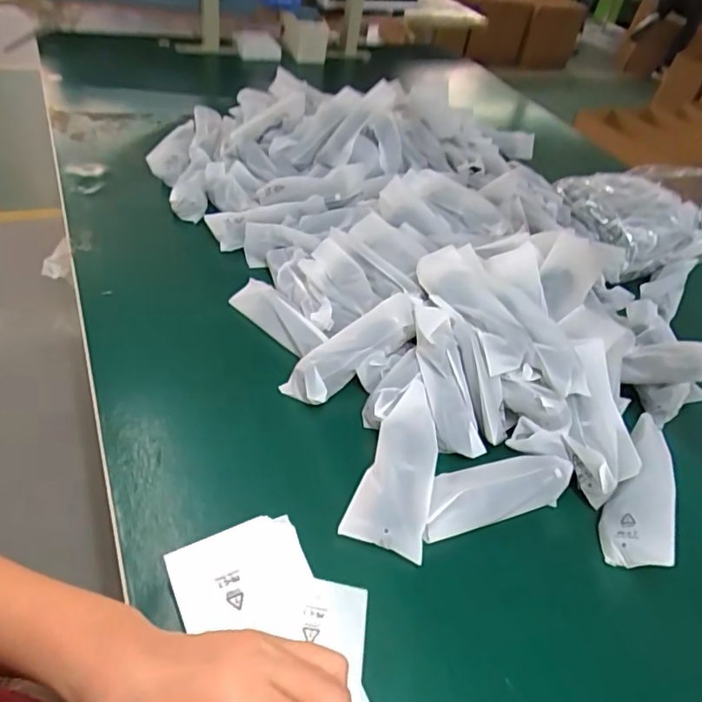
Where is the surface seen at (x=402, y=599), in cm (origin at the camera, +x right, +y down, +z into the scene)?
(3.8, 18.2, 40.4)

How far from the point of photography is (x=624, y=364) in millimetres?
578

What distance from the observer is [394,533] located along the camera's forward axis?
16.27 inches

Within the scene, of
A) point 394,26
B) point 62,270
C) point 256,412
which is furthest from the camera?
point 394,26

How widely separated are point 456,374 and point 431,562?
6.59 inches

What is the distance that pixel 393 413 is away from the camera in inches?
19.18

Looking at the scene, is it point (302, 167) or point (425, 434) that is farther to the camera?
point (302, 167)

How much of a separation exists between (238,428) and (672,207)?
67.8cm

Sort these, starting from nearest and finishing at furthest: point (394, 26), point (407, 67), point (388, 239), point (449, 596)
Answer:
point (449, 596)
point (388, 239)
point (407, 67)
point (394, 26)

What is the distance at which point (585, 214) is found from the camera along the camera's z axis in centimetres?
78.6

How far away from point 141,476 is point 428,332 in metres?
0.27

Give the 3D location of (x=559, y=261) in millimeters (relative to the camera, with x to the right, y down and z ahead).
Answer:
(207, -89, 550)

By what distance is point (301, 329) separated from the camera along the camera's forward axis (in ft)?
1.79

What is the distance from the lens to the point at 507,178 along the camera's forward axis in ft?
2.35

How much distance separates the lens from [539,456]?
484mm

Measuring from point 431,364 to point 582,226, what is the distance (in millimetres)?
415

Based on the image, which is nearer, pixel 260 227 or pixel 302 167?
pixel 260 227

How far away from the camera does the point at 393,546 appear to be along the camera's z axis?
1.361ft

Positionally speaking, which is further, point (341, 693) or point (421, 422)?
point (421, 422)

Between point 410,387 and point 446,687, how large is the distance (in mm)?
233

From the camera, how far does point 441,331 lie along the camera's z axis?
0.51m

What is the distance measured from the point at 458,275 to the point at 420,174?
0.684 feet

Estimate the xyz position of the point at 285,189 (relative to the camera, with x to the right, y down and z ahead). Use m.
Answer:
(-0.085, -0.208, 0.712)
